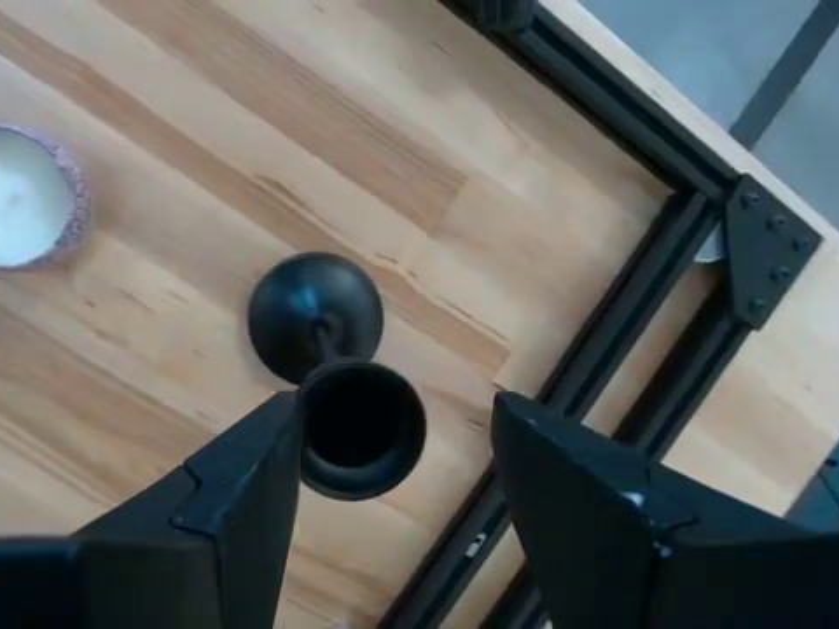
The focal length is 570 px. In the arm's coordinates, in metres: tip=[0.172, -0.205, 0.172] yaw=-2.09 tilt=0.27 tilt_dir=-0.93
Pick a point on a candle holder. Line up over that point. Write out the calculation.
Candle holder: at (317, 317)
Going straight down, the gripper lands at: (389, 383)
Offset right in the image ≈ -0.010 m
Offset up in the image ≈ -0.002 m
Image right, in the arm's axes = (cos(yaw), sin(yaw)) = (cos(-2.09), sin(-2.09)) = (-0.496, -0.868)
Image up, in the arm's axes = (-sin(yaw), cos(yaw)) = (0.868, -0.496)
Move = offset right × image right + offset up × image up = -0.010 × (-0.496, -0.868) + (-0.002) × (0.868, -0.496) = (0.003, 0.010) m
Target = tip + move = (0.172, -0.205) + (0.003, 0.010) = (0.175, -0.195) m
Length of the move = √(0.003² + 0.010²) = 0.010 m
Already lined up (within 0.02 m)? 0.010 < 0.02, so yes
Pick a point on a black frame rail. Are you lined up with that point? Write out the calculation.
Black frame rail: at (721, 201)
Going straight down, the gripper lands at: (389, 383)
Offset right in the image ≈ 0.204 m
Offset up in the image ≈ 0.056 m
Image right, in the arm's axes = (cos(yaw), sin(yaw)) = (cos(-2.09), sin(-2.09)) = (-0.496, -0.868)
Image up, in the arm's axes = (-sin(yaw), cos(yaw)) = (0.868, -0.496)
Move = offset right × image right + offset up × image up = 0.204 × (-0.496, -0.868) + 0.056 × (0.868, -0.496) = (-0.053, -0.205) m
Target = tip + move = (0.172, -0.205) + (-0.053, -0.205) = (0.119, -0.410) m
Length of the move = √((-0.053)² + (-0.205)²) = 0.212 m
Lined up (within 0.02 m)? 0.212 ≥ 0.02, so no
